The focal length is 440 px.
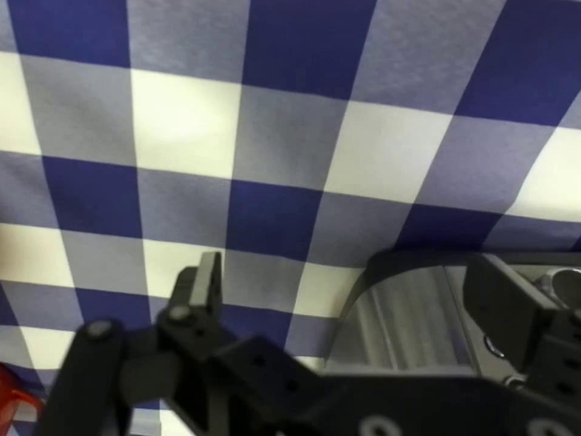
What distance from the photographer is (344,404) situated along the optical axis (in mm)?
78

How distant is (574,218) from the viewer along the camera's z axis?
0.21 metres

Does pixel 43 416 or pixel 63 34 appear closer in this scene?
pixel 43 416

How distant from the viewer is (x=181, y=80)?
0.538 ft

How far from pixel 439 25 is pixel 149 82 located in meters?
0.10

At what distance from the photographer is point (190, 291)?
12.9cm

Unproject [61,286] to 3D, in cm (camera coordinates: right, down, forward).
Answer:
(-12.9, 3.9, 24.1)

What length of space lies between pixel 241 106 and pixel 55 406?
0.12 metres

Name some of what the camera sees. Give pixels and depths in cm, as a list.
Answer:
- round knob [578,294]: 17.2 cm

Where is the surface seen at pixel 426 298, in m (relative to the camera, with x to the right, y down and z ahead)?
(0.057, 0.034, 0.193)

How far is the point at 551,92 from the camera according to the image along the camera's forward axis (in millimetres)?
171

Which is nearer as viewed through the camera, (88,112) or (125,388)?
(125,388)

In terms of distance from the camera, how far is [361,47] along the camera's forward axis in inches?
6.22

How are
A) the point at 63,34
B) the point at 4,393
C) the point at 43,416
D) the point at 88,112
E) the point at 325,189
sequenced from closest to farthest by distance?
the point at 43,416 → the point at 63,34 → the point at 88,112 → the point at 325,189 → the point at 4,393

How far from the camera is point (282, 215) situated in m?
0.21

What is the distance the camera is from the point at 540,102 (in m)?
0.17

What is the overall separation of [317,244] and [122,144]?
10.2 centimetres

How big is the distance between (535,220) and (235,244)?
14.0 cm
